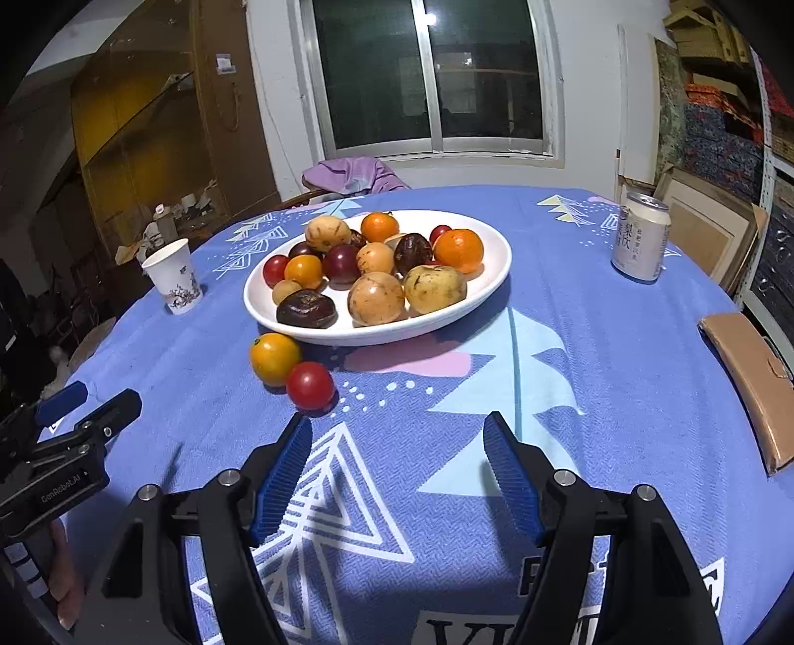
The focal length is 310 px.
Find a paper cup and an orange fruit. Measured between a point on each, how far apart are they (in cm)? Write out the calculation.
Paper cup: pixel (169, 267), depth: about 28.8 cm
Orange fruit: pixel (459, 247), depth: about 25.2 cm
Gap across the image: about 33.1 cm
Depth gap = 28.8 - 25.2 = 3.6 cm
Distance = sqrt(gap across the image^2 + depth gap^2) = sqrt(33.1^2 + 3.6^2) = 33.3 cm
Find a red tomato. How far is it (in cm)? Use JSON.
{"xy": [310, 384], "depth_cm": 17.6}
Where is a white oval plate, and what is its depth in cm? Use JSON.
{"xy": [257, 296], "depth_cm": 26.4}
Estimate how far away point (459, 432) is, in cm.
16.5
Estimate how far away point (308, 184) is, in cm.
107.7
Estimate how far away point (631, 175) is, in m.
0.965
